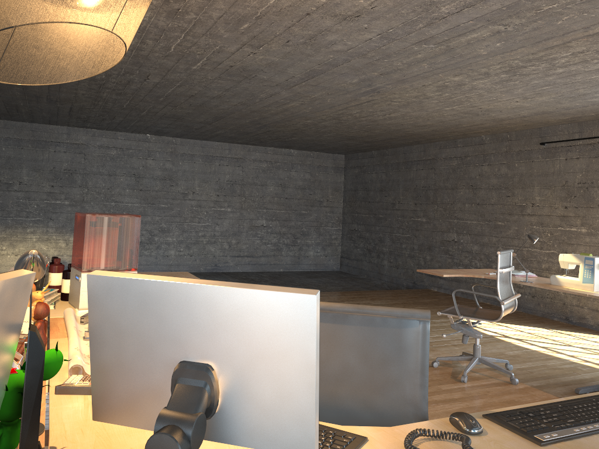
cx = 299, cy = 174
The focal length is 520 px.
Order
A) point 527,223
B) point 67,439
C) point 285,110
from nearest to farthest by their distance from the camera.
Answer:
point 67,439, point 285,110, point 527,223

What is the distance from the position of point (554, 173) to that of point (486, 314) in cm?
330

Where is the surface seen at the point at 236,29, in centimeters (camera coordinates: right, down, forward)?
(-45, -103, 367)

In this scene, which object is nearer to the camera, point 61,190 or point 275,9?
point 275,9

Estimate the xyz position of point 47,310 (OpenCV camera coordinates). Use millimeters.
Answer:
(-848, 458, 1739)

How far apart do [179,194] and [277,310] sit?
936cm

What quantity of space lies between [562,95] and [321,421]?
4.75 metres

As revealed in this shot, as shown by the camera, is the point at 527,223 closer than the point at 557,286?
No

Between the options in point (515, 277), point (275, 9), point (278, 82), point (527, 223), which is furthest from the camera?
point (527, 223)

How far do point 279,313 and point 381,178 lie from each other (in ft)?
31.2

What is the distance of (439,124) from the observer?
7155mm

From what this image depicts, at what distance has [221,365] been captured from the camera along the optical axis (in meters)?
0.97

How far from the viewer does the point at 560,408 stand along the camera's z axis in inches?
57.1

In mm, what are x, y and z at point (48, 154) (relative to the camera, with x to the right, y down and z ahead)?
(-4392, -356, 9046)

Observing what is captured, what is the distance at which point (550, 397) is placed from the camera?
12.2 ft

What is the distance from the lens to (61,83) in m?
1.64

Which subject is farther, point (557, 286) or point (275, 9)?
point (557, 286)

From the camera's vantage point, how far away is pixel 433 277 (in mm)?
8708

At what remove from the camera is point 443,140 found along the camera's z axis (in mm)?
8661

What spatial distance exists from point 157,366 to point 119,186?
357 inches

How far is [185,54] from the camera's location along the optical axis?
171 inches

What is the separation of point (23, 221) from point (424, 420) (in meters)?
9.02

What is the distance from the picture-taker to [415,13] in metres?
3.22
